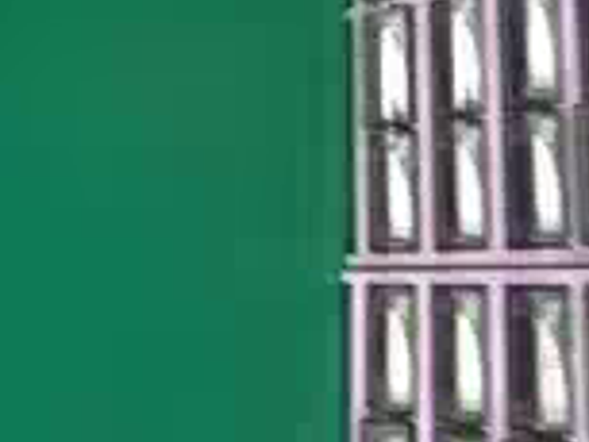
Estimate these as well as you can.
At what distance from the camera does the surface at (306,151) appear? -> 20 inches.
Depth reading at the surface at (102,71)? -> 15 inches.
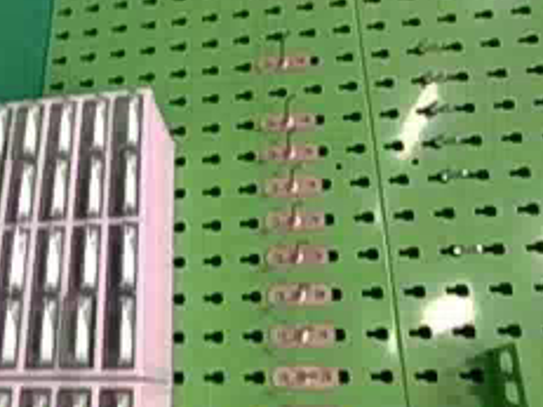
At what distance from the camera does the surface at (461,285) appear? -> 26 inches.
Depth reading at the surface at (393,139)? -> 29 inches.
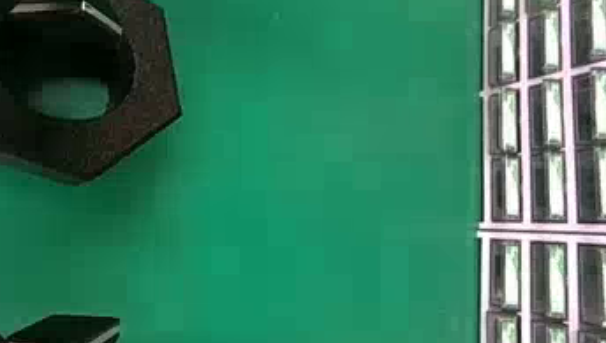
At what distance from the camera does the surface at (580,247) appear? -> 14 inches.
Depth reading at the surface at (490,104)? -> 18 inches.
